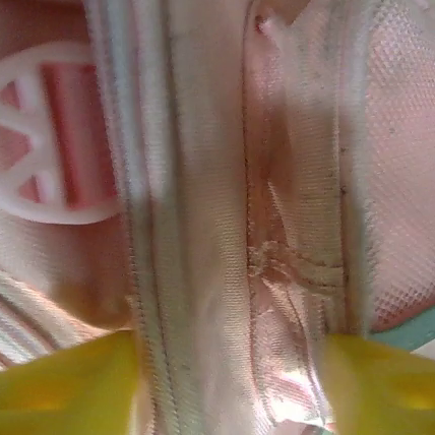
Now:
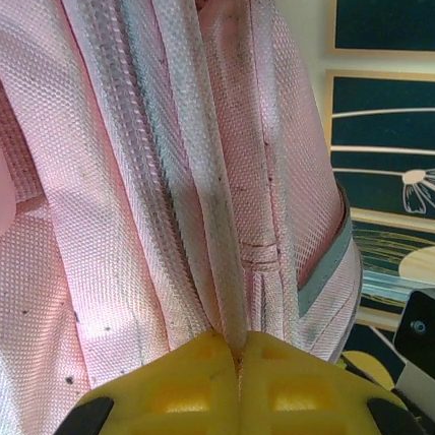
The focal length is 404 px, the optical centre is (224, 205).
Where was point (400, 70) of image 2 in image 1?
out of view
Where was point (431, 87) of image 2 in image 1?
out of view
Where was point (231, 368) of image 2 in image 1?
on the gripper
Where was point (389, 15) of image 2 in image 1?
out of view
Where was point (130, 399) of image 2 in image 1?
on the gripper
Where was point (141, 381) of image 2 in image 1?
on the gripper
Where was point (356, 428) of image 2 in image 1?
on the gripper
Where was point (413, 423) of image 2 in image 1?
on the gripper
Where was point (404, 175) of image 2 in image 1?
out of view
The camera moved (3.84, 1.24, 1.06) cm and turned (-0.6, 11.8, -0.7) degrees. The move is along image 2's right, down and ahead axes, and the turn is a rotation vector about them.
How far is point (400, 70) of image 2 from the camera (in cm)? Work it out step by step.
Same point in image 1: out of view, so can't triangulate
Depth by eye ≈ 50.5 cm
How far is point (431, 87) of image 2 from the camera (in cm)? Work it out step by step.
Same point in image 1: out of view, so can't triangulate
Depth by eye ≈ 51.2 cm
